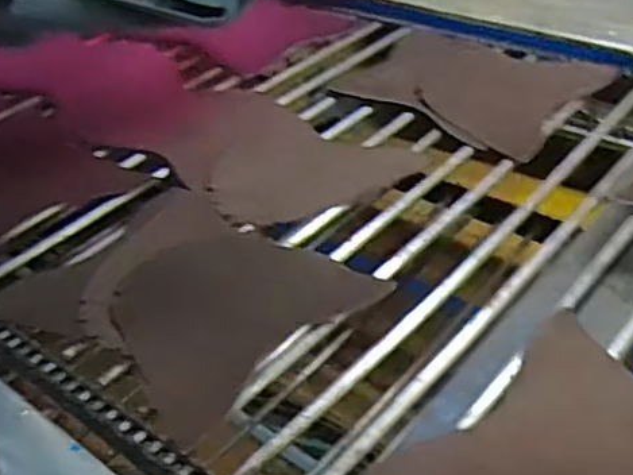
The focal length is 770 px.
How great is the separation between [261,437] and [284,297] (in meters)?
0.170

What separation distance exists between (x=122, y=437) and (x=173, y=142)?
0.476 meters

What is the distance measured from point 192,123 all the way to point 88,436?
531 millimetres

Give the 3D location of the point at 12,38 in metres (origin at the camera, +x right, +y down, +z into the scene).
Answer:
(-0.355, -0.233, 0.904)

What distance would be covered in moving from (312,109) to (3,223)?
42.4cm

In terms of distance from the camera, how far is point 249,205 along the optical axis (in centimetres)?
88.3

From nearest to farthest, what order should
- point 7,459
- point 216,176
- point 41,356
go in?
point 7,459 < point 41,356 < point 216,176

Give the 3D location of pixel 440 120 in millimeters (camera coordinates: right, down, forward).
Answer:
(161, -151, 995)

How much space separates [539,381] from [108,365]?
0.380 meters

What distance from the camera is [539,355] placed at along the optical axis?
664mm

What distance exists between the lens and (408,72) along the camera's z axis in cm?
111.4

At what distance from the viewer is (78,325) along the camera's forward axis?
2.449 ft

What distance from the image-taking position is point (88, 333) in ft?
2.415

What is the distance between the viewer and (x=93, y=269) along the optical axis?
818 millimetres

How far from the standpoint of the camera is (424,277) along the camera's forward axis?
773mm

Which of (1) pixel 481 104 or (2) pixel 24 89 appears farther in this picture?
(2) pixel 24 89

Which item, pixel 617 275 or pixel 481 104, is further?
pixel 481 104

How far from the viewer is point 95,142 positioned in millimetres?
1012

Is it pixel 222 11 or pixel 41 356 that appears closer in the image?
pixel 41 356

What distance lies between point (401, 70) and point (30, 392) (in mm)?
693

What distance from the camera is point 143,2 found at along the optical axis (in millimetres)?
971

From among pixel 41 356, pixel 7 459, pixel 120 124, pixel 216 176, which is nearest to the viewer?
pixel 7 459

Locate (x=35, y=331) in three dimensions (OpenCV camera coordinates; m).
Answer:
(-0.270, 0.090, 0.745)
